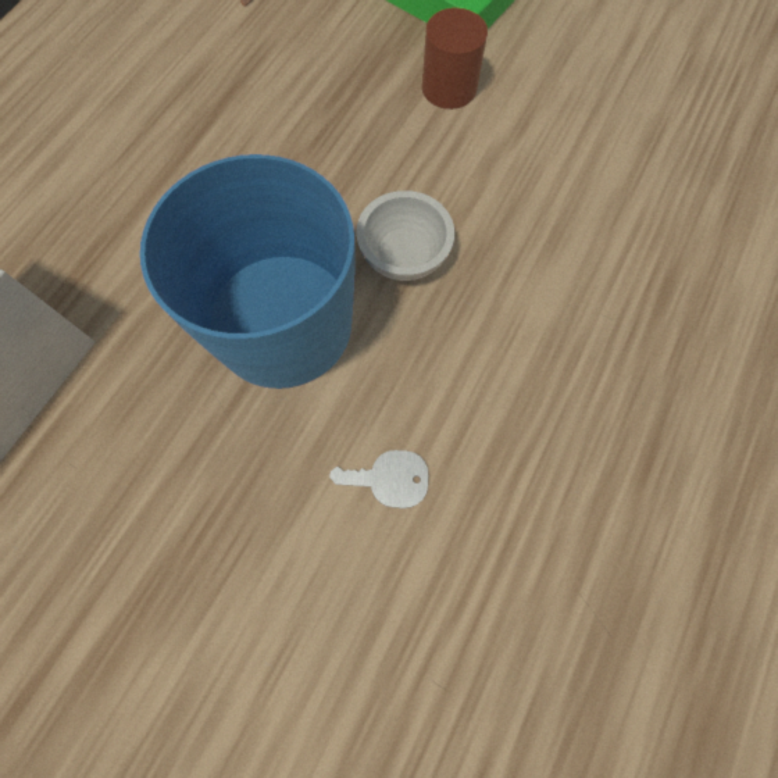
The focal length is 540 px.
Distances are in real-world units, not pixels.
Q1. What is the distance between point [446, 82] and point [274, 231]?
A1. 14 cm

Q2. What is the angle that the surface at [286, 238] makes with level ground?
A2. 85°

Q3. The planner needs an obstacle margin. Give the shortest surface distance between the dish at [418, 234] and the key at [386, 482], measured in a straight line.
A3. 9 cm

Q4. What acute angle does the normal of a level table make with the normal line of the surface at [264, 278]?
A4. 0°

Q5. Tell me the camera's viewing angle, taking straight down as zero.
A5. 18°

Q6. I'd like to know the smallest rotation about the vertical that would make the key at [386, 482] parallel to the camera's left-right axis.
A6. 4°

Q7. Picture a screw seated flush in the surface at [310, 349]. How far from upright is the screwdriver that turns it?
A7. 86°

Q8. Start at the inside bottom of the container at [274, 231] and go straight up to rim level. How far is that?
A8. 7 cm

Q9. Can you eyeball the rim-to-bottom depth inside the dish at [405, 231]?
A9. 2 cm

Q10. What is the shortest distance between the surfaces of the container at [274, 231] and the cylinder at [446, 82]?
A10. 13 cm

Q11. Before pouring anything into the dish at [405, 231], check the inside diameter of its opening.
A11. 4 cm

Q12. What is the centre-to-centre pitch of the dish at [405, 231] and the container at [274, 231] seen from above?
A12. 8 cm

